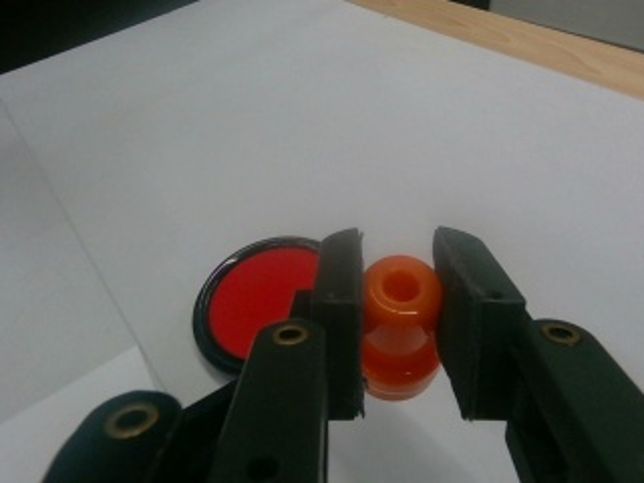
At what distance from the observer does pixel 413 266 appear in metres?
0.093

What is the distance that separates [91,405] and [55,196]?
15.1 cm

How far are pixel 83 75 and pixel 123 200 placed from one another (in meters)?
0.187

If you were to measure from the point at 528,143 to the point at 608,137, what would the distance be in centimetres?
4.5

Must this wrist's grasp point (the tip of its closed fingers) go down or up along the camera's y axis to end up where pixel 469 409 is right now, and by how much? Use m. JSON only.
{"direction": "down", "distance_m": 0.023}

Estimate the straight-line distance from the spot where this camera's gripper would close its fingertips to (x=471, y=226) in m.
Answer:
0.110

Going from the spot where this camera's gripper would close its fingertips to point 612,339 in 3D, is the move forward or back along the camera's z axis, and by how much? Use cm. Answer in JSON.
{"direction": "forward", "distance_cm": 4.6}

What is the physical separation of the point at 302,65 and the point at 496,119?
0.518 ft

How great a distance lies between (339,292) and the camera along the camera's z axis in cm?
7.7

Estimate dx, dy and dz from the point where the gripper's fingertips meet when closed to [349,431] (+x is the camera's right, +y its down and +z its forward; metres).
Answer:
(-0.009, 0.060, 0.042)

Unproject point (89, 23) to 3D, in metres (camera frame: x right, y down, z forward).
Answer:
(-0.231, -0.218, 0.455)

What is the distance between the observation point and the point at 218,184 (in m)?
0.259

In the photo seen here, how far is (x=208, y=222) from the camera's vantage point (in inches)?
9.39

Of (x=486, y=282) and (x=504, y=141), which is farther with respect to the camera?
(x=504, y=141)

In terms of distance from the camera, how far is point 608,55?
1.064ft

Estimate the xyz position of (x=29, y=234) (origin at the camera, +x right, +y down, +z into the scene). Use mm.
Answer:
(-161, -4, 256)

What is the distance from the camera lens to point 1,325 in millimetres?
214

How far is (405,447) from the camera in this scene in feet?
0.479

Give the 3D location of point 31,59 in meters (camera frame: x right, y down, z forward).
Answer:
(-0.276, -0.174, 0.440)

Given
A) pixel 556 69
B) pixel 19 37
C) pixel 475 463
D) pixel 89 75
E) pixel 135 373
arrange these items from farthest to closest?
pixel 19 37, pixel 89 75, pixel 556 69, pixel 135 373, pixel 475 463

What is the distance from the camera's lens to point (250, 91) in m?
0.325

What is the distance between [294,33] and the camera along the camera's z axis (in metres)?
0.383

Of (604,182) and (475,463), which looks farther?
(604,182)

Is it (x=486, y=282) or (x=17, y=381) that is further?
(x=17, y=381)

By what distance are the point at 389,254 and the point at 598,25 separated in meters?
1.458

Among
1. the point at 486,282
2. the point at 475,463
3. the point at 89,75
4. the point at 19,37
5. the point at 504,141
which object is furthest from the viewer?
the point at 19,37

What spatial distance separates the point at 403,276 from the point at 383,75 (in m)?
0.257
